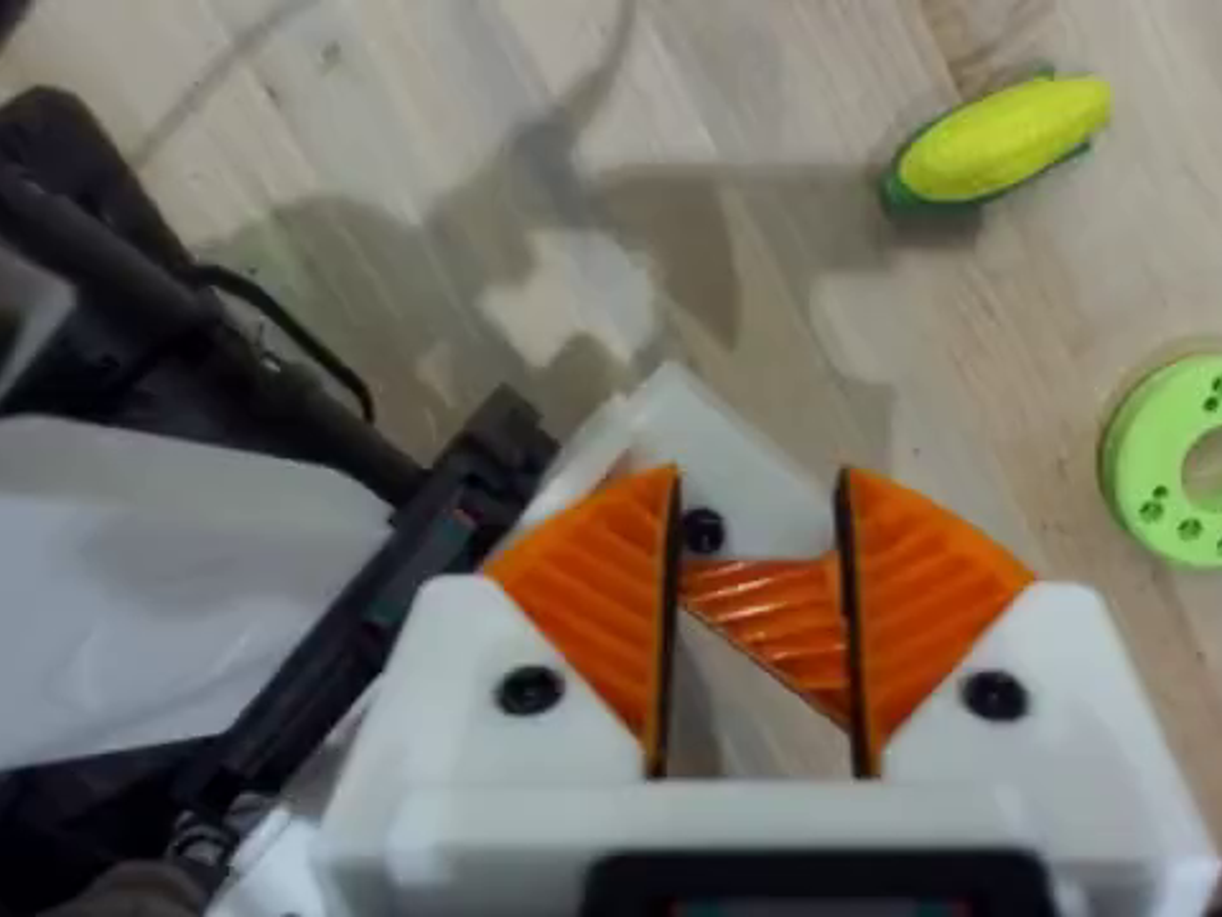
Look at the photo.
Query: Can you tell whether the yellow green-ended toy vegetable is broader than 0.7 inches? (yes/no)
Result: Yes.
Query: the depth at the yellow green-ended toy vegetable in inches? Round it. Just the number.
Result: 13
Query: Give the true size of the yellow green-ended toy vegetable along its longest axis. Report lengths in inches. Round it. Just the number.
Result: 4
